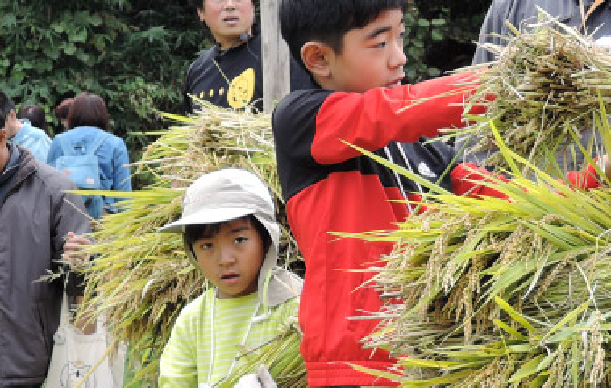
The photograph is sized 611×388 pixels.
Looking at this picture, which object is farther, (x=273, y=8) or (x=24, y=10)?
(x=24, y=10)

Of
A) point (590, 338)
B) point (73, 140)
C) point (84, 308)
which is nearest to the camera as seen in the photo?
point (590, 338)

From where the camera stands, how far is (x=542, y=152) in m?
2.18

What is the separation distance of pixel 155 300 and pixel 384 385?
126 centimetres

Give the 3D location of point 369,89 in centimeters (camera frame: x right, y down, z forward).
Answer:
(13, -21, 266)

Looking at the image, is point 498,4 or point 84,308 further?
point 84,308

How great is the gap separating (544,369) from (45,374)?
3471 millimetres

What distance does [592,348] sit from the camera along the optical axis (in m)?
1.88

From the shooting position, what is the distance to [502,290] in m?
2.00

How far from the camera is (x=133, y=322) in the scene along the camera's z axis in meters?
3.79

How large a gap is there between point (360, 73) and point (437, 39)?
9631 millimetres

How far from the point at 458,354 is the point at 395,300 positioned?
1.32 feet

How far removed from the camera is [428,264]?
2095 millimetres

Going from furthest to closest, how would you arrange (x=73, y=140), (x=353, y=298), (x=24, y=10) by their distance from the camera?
(x=24, y=10), (x=73, y=140), (x=353, y=298)

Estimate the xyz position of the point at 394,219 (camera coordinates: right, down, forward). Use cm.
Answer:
(18, 5, 265)

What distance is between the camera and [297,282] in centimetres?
327

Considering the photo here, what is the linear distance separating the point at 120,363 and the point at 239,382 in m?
2.07

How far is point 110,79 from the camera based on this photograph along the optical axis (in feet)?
41.7

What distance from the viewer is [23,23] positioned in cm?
1265

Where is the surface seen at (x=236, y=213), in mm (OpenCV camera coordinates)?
(-160, 45, 3135)

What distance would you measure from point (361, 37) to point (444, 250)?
0.69 meters

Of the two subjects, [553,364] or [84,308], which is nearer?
[553,364]

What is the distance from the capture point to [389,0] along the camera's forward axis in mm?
2633
